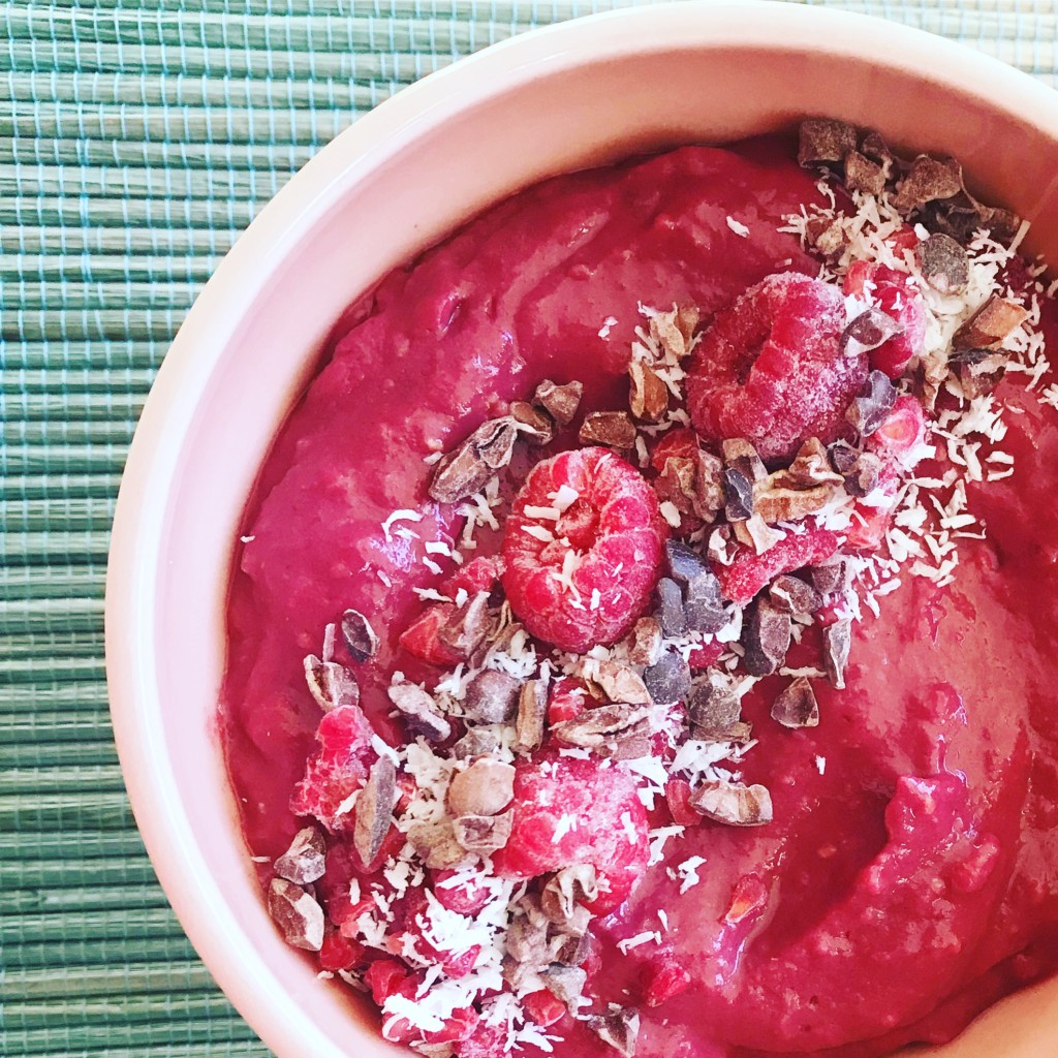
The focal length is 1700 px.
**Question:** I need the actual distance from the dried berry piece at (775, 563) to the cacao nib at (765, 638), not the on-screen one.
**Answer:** 0.8 centimetres

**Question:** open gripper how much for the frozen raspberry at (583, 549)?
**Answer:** 1.6 centimetres

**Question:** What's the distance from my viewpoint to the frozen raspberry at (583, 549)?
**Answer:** 17.5 centimetres

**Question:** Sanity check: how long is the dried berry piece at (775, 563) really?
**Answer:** 1.3 centimetres

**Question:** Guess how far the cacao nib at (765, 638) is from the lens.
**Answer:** 18.0 centimetres

